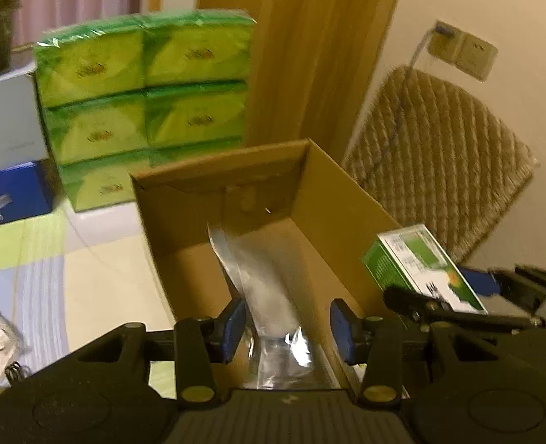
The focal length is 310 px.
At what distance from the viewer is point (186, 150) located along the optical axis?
40.1 centimetres

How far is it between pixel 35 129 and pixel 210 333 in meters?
0.368

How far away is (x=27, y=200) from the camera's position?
0.341 m

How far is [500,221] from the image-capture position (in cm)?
55.1

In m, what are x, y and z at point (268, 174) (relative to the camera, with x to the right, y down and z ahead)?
(-0.005, -0.055, 0.357)

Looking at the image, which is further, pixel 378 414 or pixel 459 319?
pixel 459 319

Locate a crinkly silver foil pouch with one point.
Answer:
[267, 293]

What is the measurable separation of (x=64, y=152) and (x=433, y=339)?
412 mm

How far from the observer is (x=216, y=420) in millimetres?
52

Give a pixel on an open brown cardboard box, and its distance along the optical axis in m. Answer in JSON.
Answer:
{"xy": [326, 221], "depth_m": 0.376}

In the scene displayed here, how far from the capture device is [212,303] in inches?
13.14

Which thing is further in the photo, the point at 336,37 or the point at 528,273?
the point at 336,37

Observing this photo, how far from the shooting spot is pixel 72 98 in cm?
28.3

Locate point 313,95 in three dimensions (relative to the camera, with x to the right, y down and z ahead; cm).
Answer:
(9.9, -31.6, 72.9)

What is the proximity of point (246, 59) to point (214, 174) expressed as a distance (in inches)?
6.10

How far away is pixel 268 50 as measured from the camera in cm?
58.2

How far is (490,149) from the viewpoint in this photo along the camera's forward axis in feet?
1.592

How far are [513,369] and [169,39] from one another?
383 millimetres

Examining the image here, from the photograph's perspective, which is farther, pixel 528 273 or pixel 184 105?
pixel 184 105
